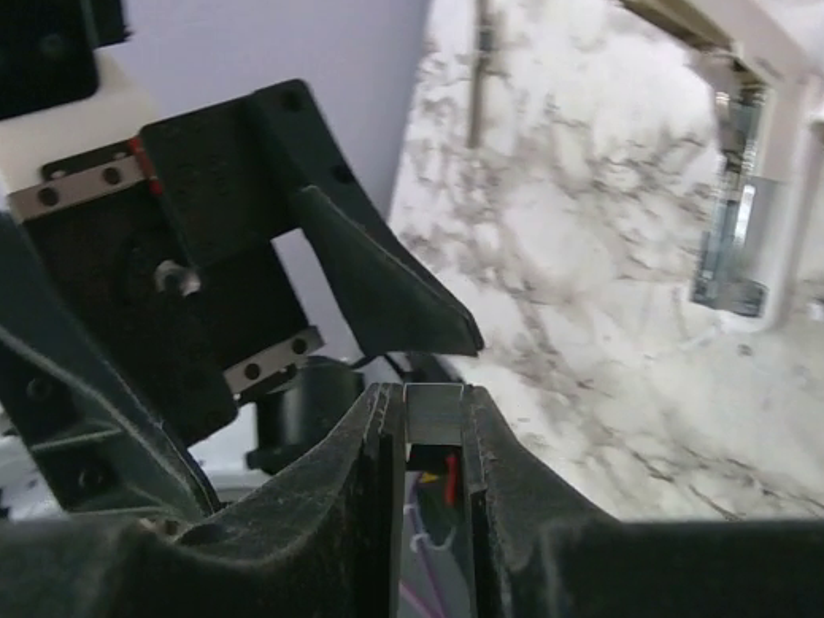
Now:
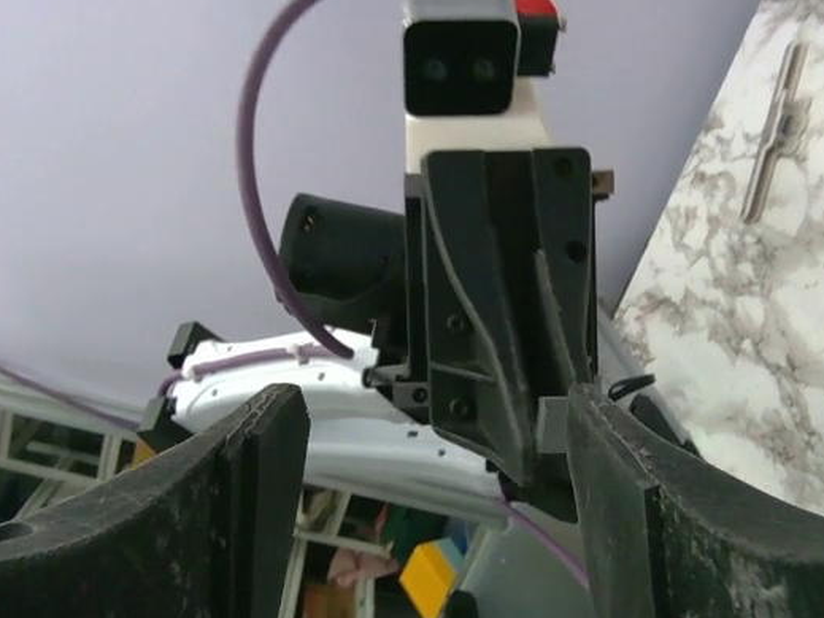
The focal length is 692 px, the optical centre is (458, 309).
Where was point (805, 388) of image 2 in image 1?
[541, 308]
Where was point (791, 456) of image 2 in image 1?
[540, 378]
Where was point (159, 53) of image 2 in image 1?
out of view
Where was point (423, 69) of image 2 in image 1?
moved
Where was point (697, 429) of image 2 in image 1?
[463, 364]
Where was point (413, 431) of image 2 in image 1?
hidden
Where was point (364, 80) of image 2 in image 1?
hidden
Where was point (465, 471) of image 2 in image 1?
[231, 470]
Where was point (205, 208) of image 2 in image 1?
out of view
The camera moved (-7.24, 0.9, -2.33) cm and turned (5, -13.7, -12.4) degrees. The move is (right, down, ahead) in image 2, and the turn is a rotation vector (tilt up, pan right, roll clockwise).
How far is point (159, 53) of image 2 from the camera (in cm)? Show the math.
Same point in image 1: out of view, so can't triangulate
Depth ~ 65.2 cm
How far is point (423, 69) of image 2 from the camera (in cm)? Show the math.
Same point in image 1: it moved, so can't triangulate
Depth ~ 25.2 cm
